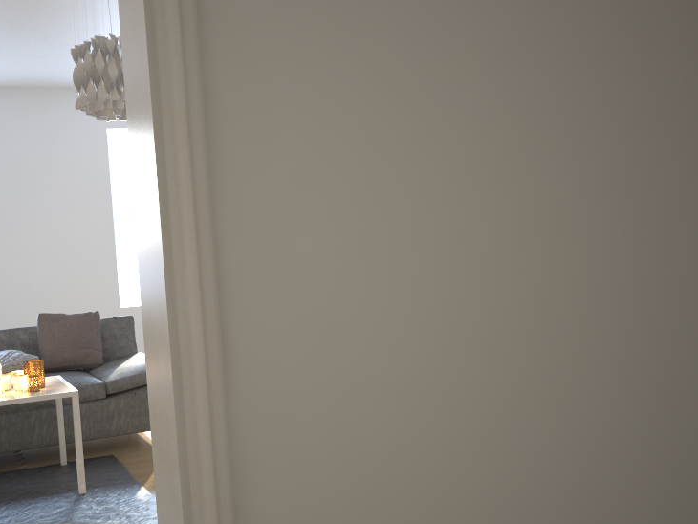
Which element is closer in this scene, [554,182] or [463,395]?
[463,395]

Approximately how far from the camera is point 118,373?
5019mm

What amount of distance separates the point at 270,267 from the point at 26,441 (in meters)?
4.13

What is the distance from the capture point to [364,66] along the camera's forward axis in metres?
1.13

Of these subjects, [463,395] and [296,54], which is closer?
[296,54]

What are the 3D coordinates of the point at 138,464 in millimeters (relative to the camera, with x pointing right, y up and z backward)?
(-1156, -1109, -4583)

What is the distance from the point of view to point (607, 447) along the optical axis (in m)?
1.30

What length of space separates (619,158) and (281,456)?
2.25 ft

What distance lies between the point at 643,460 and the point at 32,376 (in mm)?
3414

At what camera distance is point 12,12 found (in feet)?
17.7

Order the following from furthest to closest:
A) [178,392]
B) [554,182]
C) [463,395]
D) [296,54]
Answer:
[554,182]
[463,395]
[296,54]
[178,392]

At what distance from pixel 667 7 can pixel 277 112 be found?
0.69 meters

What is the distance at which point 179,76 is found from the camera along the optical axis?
1005 millimetres

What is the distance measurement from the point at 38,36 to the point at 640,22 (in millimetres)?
5535

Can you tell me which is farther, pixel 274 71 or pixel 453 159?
pixel 453 159

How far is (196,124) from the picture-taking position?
3.32 feet

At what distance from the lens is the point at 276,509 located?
1.06 m

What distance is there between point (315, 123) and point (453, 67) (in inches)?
9.1

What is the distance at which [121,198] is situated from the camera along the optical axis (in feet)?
27.1

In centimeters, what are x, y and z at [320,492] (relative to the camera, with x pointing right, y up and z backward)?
(-4, -30, -109)

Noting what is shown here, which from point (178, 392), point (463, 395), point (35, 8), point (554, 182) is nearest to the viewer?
point (178, 392)

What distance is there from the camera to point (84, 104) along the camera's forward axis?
3.49 m

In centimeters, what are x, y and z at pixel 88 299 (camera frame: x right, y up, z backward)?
(-245, -36, -785)
